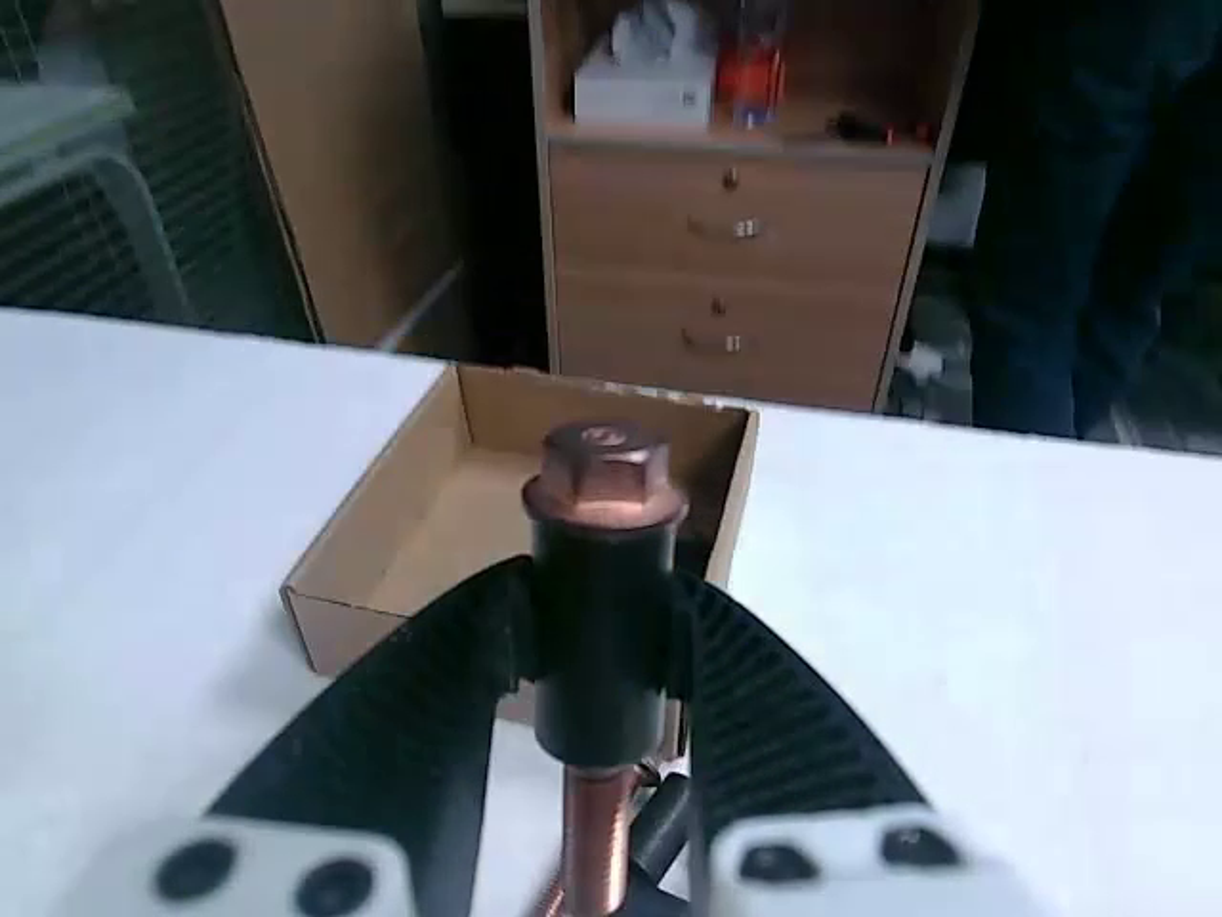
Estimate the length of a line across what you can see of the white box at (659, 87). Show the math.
Physical size ~ 17.9 cm
Opposite edges: (575, 84), (710, 89)
Size in pixels = sqrt((710 - 575)**2 + (89 - 84)**2) = 135 px
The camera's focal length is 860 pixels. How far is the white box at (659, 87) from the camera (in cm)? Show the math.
Depth = focal length * physical size / size in pixels = 860 * 17.9 / 135 = 114.0 cm
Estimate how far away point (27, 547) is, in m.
0.392
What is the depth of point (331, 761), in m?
0.090
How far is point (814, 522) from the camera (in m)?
0.408
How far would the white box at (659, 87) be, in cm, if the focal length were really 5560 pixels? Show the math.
Depth = focal length * physical size / size in pixels = 5560 * 17.9 / 135 = 737.2 cm
